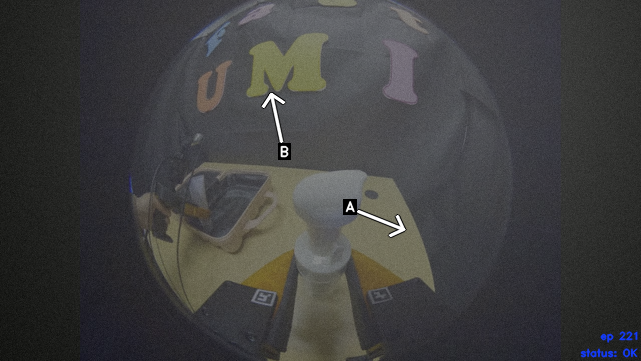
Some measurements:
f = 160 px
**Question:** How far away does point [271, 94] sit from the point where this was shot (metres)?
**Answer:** 0.553 meters

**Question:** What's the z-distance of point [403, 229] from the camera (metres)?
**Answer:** 0.464 meters

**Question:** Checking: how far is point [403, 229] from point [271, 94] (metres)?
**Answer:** 0.771 meters

